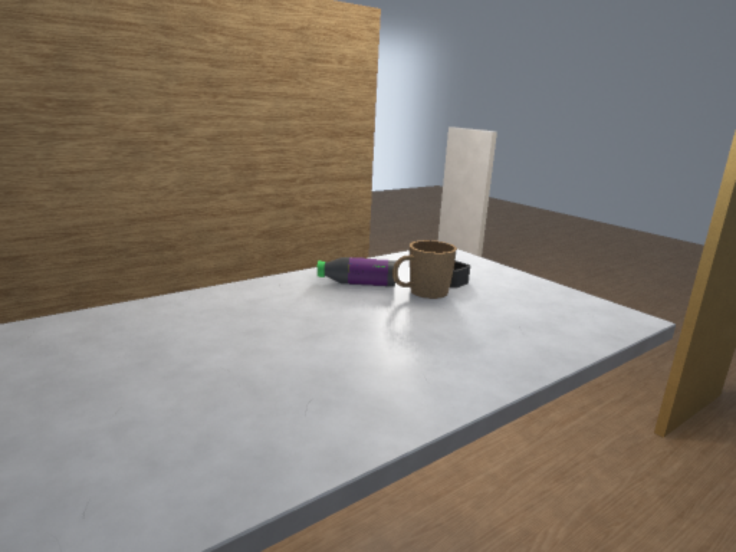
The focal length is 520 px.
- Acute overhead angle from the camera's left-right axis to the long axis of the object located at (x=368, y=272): 3 degrees
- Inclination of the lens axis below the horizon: 19 degrees
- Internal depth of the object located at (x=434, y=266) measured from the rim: 8.5 centimetres
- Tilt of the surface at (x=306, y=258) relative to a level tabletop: 90 degrees
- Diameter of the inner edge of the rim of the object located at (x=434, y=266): 7.5 centimetres
